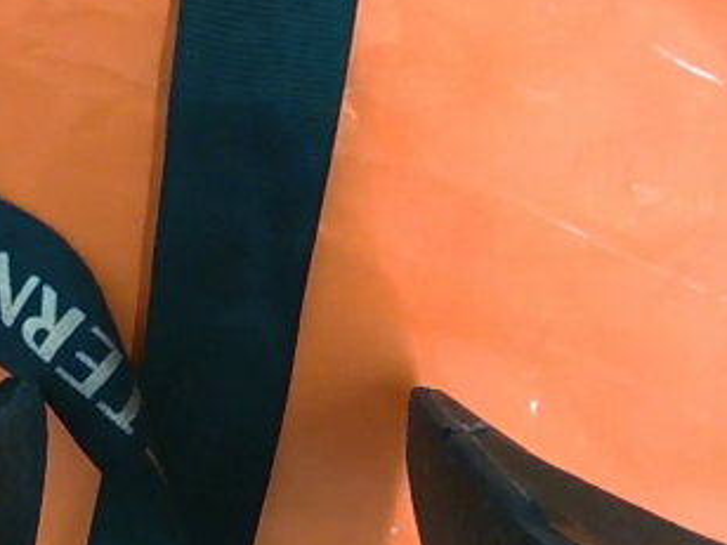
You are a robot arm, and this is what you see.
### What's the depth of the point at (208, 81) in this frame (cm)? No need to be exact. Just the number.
14

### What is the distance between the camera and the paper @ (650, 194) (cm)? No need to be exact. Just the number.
15

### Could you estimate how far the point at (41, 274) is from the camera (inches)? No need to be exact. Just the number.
5

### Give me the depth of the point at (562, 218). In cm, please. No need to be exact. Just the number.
15

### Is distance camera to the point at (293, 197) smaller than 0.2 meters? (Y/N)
Y.

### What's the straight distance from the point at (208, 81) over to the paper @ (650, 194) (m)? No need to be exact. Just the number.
0.07

